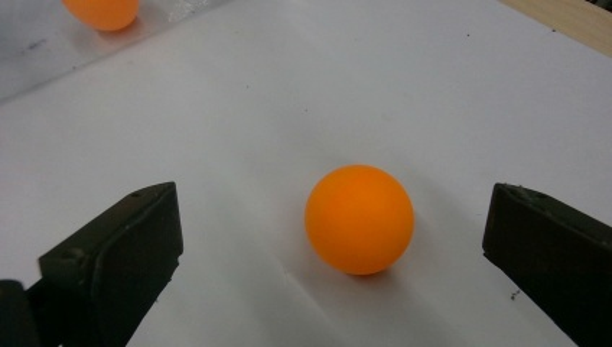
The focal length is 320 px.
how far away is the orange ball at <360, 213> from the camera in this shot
10.1cm
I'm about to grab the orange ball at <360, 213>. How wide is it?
3.8cm
